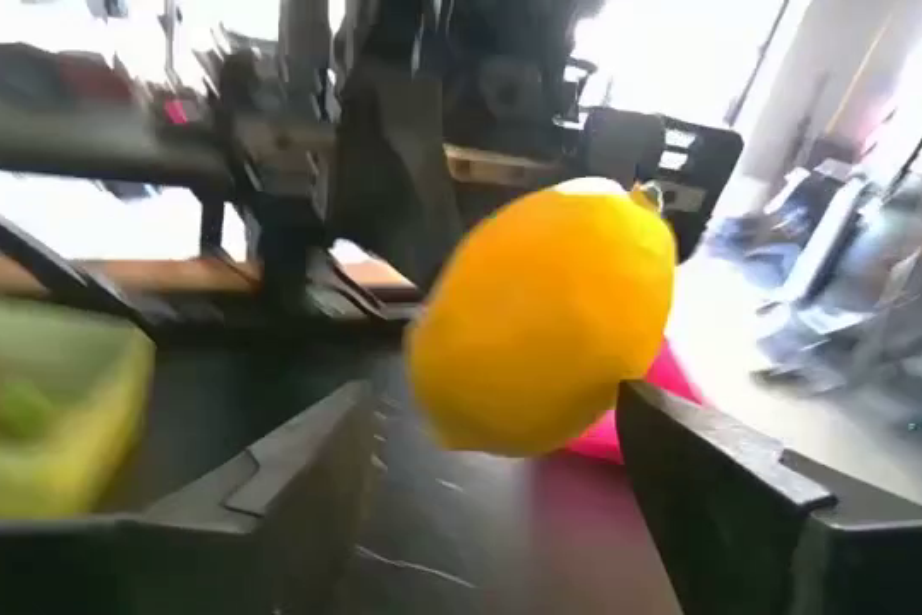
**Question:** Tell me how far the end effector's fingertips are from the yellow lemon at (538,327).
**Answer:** 18 mm

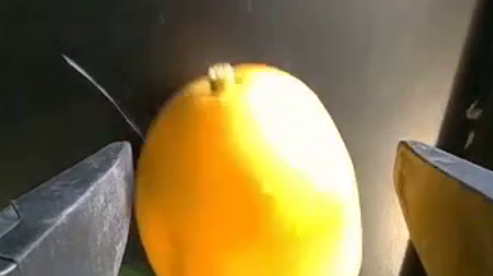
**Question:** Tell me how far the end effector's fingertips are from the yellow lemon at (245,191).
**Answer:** 10 mm

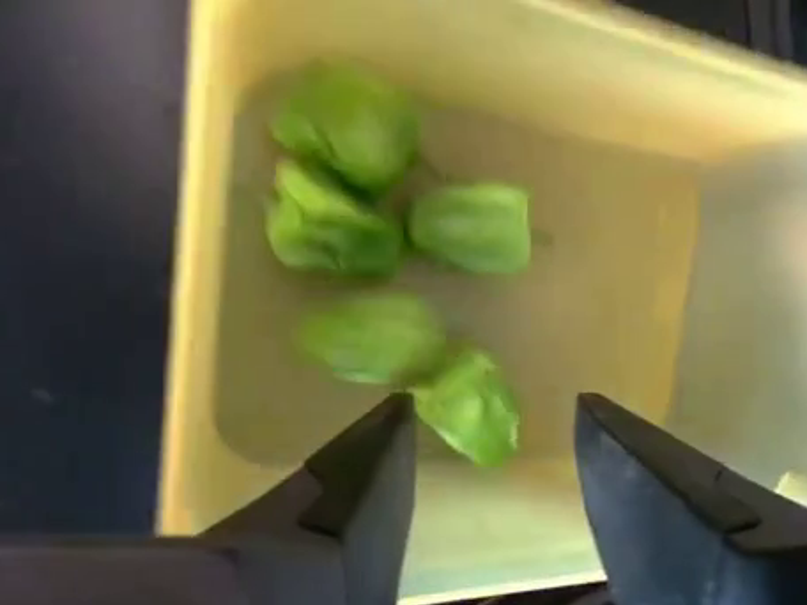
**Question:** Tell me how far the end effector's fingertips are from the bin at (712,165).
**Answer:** 139 mm

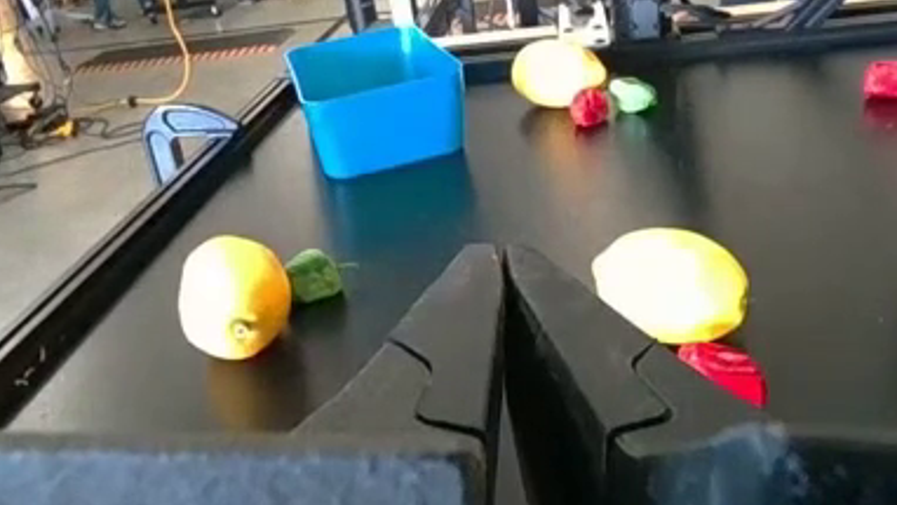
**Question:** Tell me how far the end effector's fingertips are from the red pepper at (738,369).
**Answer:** 218 mm

